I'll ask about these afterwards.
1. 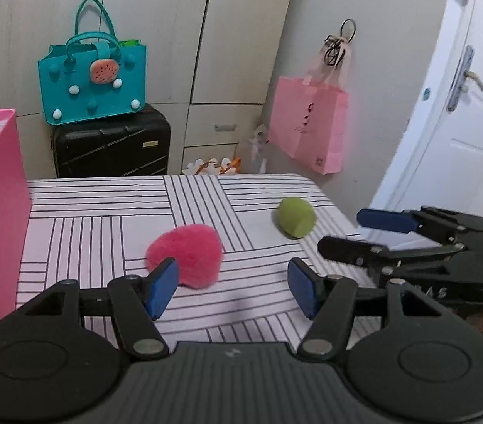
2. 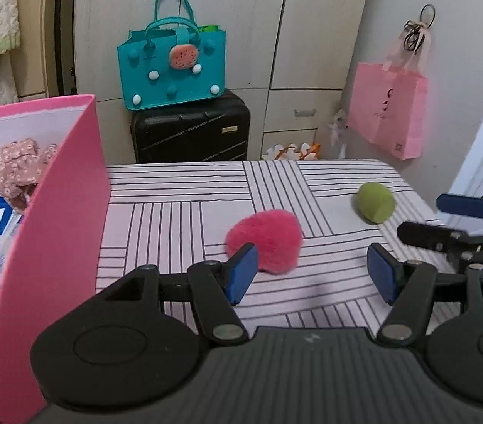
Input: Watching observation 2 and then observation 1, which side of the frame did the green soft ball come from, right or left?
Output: right
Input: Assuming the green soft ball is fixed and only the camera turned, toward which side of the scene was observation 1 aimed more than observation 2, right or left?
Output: right
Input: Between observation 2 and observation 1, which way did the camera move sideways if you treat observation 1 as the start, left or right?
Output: left
